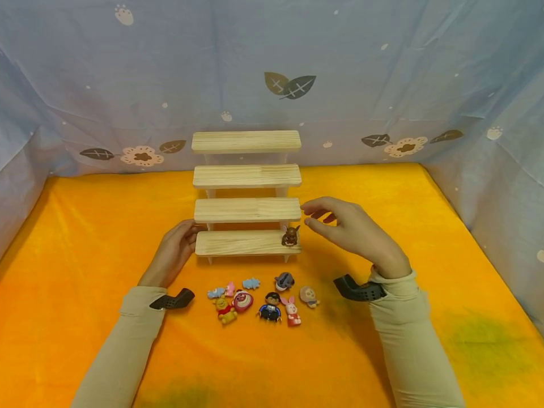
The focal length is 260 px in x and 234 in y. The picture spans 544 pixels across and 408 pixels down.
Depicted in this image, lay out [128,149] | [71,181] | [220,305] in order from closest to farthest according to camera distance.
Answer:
[220,305] → [128,149] → [71,181]

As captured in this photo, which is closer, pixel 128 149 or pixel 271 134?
pixel 271 134

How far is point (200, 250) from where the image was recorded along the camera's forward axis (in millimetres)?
480

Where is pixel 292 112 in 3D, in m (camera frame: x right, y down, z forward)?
(0.040, -0.200, 0.528)

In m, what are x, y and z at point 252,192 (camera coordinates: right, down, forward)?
(-0.051, -0.032, 0.669)

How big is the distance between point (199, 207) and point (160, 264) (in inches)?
5.20

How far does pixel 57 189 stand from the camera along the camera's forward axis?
0.603 metres

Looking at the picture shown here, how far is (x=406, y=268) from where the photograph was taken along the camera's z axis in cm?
36.6

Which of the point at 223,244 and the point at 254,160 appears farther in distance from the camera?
the point at 254,160

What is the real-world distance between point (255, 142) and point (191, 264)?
291 millimetres

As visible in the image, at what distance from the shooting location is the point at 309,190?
0.670 metres

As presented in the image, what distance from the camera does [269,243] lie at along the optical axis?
0.503 meters

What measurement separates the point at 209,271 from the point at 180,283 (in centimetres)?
6.0

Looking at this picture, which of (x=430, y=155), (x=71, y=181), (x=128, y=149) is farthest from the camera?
(x=430, y=155)

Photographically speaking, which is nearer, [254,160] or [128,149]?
[128,149]

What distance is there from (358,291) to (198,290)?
0.910ft

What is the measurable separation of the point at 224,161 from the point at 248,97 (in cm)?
21.0

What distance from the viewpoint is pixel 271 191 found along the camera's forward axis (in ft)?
2.198

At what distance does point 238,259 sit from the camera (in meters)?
0.530

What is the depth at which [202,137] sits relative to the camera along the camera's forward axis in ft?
1.580

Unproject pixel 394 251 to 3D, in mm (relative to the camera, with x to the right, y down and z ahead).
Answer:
(162, 71, 370)

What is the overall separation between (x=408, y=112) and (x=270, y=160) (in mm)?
303

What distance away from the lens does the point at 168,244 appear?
0.459m
